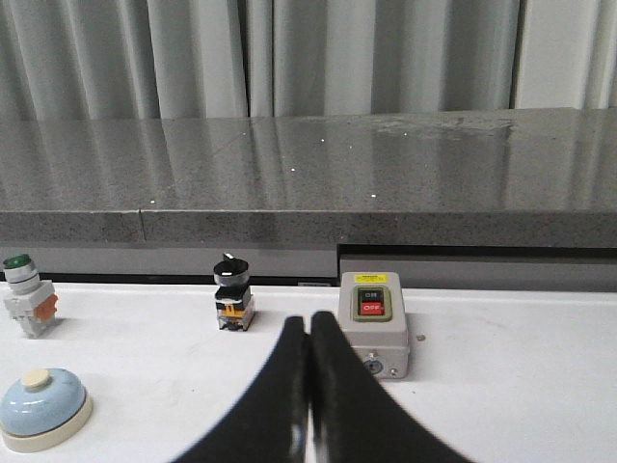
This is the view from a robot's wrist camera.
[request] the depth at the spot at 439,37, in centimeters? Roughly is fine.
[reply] 105 cm
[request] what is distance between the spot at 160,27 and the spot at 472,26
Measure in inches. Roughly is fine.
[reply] 28 in
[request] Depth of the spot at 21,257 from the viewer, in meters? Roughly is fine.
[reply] 0.47 m
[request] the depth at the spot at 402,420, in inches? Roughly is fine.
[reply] 3 in
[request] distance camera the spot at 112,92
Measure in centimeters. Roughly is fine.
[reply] 121 cm
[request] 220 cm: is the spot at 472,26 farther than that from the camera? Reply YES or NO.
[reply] NO
